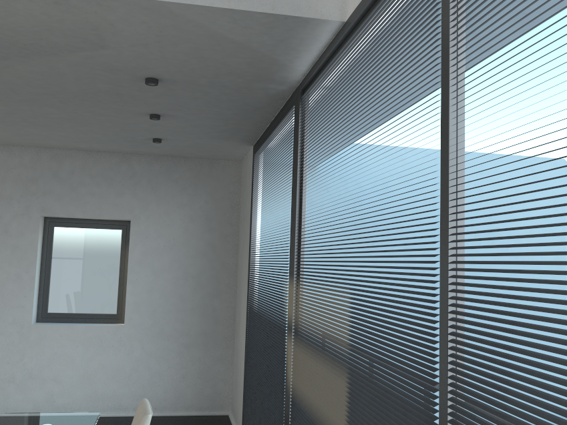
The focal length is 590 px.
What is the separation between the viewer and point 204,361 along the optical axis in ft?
20.5

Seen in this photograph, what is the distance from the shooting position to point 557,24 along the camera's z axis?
1.18 m

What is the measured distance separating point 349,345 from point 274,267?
189 centimetres

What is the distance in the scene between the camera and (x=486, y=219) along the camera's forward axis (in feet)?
4.63

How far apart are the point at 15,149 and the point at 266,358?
3594 mm

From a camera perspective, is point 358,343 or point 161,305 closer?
point 358,343

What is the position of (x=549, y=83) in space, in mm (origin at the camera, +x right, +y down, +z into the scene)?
(539, -261, 1193)

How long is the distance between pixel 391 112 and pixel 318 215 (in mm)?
1160

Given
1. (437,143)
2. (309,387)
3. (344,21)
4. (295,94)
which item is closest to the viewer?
(437,143)

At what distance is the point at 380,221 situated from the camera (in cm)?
220

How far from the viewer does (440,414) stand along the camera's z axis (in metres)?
1.59

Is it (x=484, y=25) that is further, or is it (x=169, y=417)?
(x=169, y=417)

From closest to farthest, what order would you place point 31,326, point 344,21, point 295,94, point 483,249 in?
point 483,249 < point 344,21 < point 295,94 < point 31,326

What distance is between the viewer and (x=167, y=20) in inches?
108

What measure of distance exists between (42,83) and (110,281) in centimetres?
299

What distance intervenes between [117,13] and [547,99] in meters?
2.08

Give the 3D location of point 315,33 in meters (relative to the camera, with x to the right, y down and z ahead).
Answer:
(0.15, -0.86, 2.83)

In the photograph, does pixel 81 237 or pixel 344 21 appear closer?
pixel 344 21

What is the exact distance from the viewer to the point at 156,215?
6.28m

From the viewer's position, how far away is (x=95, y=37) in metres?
2.99

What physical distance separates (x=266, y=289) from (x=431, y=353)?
115 inches

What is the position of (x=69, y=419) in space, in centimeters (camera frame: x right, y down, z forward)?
(-112, 109, 313)

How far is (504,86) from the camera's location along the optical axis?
1359mm
